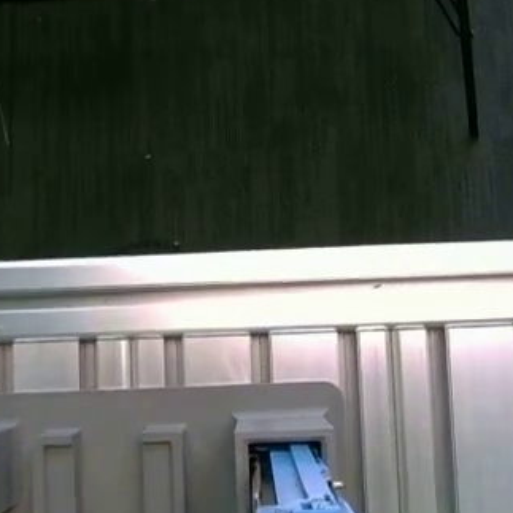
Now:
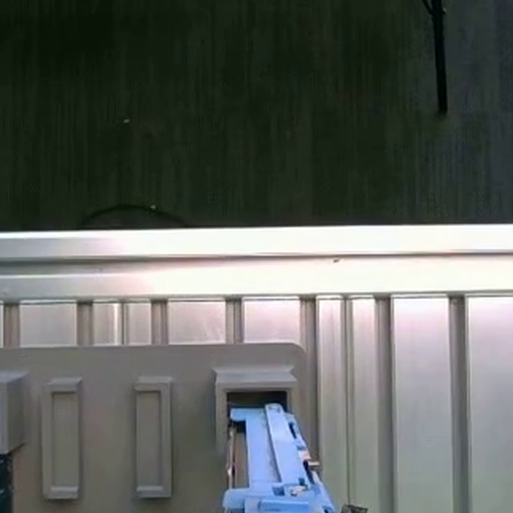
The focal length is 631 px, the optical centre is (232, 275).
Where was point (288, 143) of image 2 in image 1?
[313, 175]
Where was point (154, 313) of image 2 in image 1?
[168, 351]
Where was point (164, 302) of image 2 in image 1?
[179, 338]
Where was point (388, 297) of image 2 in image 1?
[441, 327]
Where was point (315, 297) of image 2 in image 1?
[355, 329]
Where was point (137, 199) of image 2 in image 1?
[159, 236]
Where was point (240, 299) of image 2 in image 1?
[267, 333]
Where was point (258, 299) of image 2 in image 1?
[288, 332]
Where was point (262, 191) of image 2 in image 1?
[288, 224]
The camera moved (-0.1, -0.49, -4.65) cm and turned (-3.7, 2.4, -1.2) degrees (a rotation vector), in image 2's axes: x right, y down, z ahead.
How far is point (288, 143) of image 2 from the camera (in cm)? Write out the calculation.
Match in image 1: (313, 175)
Lens distortion: small
Without the rotation = (313, 175) rotated by (3.7, -2.4, 1.2) degrees = (290, 135)
Disparity in y = 135 − 143 = -8 px, too small to triangulate
Estimated depth ≈ 113.0 cm
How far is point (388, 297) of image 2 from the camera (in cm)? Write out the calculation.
Match in image 1: (441, 327)
Lens distortion: small
Without the rotation = (441, 327) rotated by (3.7, -2.4, 1.2) degrees = (411, 290)
Disparity in x = 411 − 388 = 23 px
Pixels from centre = 411 − 232 = 179 px
Depth = (focal length × move right − pixels from centre × move ahead) ÷ disparity = (631 × (-0.1) − 179 × (-4.65)) ÷ 23 = (-63.1 − (-832.35)) ÷ 23 = 769.25 ÷ 23 = 33.4 cm
